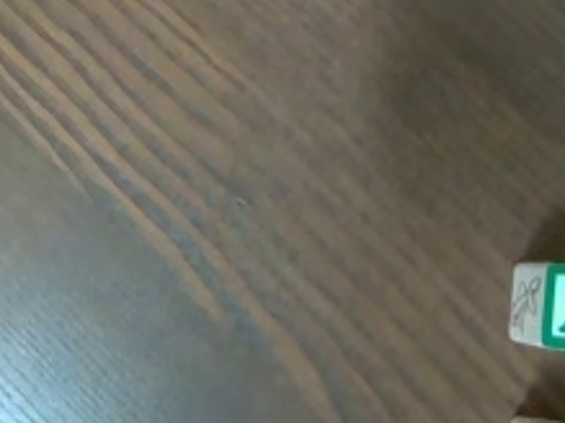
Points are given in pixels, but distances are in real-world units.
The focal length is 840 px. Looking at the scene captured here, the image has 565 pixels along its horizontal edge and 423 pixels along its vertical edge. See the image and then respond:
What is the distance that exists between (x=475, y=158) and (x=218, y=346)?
0.13m

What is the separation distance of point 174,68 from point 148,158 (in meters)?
0.04

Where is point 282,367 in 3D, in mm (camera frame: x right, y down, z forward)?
(-2, 61, 336)

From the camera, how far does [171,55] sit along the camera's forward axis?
1.116ft

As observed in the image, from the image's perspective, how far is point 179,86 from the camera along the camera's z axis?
339 millimetres

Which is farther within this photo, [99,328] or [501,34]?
[501,34]

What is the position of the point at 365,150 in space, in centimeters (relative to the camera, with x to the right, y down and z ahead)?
(3.1, -2.4, 34.6)

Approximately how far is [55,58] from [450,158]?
0.16 metres

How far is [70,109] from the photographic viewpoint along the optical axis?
1.096 ft

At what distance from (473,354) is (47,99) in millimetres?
197

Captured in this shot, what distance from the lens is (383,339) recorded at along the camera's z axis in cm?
34.1

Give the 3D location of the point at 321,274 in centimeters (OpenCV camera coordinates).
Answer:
(1.4, 2.5, 34.0)

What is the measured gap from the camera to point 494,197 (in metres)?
0.35

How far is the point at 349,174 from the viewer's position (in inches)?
13.55

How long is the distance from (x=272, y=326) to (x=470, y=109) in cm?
11.7

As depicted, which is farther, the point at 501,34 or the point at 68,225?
the point at 501,34

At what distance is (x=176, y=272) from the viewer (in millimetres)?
334

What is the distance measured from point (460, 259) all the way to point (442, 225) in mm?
15

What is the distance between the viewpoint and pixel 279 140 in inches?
13.47

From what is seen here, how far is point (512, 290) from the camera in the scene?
0.35m
